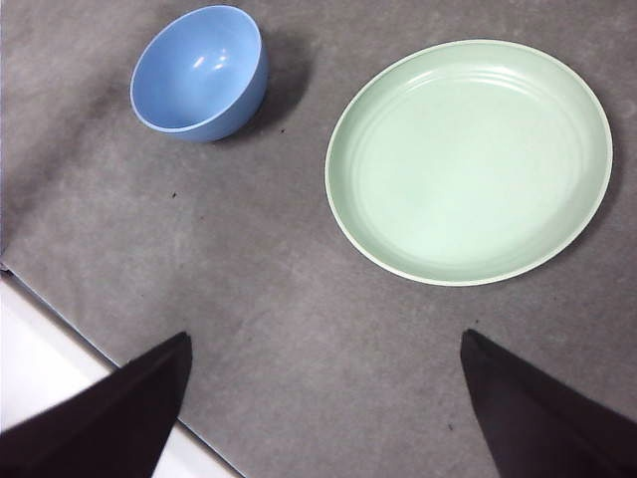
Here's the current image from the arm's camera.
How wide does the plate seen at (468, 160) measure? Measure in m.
Roughly 0.198 m
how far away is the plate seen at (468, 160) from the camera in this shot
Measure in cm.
Roughly 34.8 cm
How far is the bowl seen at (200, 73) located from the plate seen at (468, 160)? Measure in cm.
Roughly 28.6 cm
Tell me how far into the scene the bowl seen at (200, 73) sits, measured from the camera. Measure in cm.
Roughly 46.2 cm
